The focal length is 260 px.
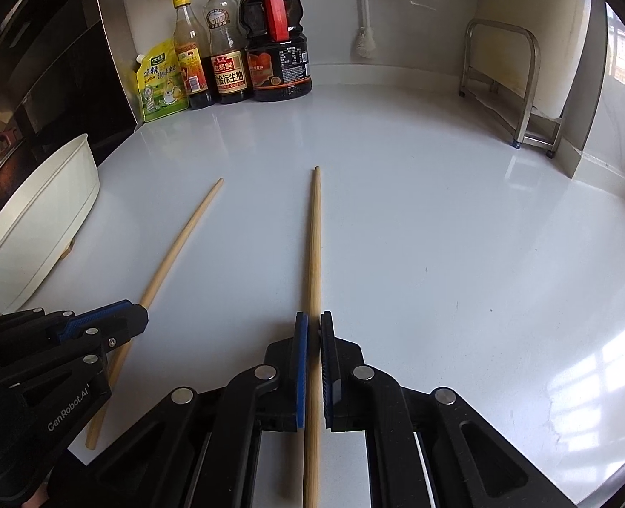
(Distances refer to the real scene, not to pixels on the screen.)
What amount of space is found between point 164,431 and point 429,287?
0.143 meters

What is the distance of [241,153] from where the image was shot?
0.260 meters

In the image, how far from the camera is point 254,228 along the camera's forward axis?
0.183 meters

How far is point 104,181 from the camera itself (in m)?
0.289

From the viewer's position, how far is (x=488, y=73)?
0.888ft

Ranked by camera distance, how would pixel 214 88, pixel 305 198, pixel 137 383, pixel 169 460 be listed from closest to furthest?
1. pixel 169 460
2. pixel 137 383
3. pixel 305 198
4. pixel 214 88

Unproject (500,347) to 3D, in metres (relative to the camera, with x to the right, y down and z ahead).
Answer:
(0.104, 0.051, 0.111)

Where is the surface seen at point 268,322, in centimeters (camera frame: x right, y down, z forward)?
(-2.4, 3.7, 13.7)

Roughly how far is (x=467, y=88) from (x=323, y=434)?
53.2 centimetres

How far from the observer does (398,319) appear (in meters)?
0.131

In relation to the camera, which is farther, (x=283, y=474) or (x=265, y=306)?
(x=265, y=306)

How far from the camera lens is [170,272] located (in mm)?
165

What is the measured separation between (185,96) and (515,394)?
63.1 centimetres

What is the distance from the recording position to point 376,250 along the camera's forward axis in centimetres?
16.1

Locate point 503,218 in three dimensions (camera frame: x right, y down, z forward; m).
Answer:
(0.154, -0.030, 0.169)

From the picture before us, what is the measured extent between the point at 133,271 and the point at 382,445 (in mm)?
200

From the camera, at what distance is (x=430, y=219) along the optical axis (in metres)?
0.174

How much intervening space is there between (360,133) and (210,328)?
0.244 m

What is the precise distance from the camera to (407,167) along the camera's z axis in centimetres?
21.6

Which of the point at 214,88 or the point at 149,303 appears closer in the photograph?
the point at 149,303

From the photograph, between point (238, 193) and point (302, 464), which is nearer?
point (302, 464)

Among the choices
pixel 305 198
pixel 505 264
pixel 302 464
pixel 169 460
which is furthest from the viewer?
pixel 305 198
